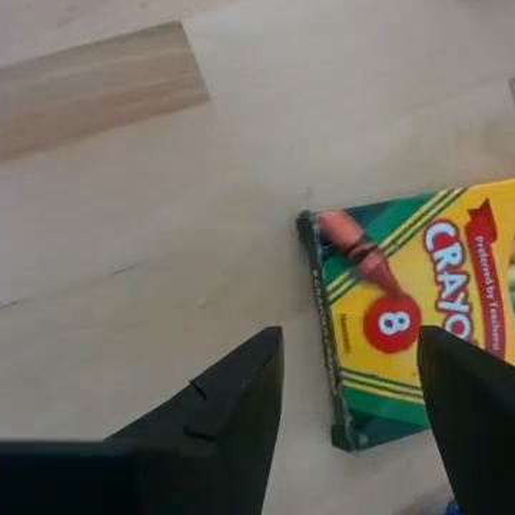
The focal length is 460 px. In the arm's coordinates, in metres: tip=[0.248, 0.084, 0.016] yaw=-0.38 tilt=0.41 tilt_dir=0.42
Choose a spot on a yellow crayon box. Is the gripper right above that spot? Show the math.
Yellow crayon box: pixel (475, 309)
Going straight down, the gripper lands at: (329, 326)
Gap right in the image: about 0.046 m
Gap up in the image: about 0.002 m
Image right, in the arm's axes = (cos(yaw), sin(yaw)) = (cos(-0.38), sin(-0.38)) = (0.929, -0.371)
Image up, in the arm's axes = (-sin(yaw), cos(yaw)) = (0.371, 0.929)
Move = gap right * image right + gap up * image up = 0.046 * (0.929, -0.371) + 0.002 * (0.371, 0.929) = (0.043, -0.015) m
New position = tip + move = (0.248, 0.084) + (0.043, -0.015) = (0.291, 0.069) m
Distance to move = sqrt(0.043^2 + (-0.015)^2) = 0.046 m
Lined up (within 0.02 m)? 0.046 >= 0.02, so no
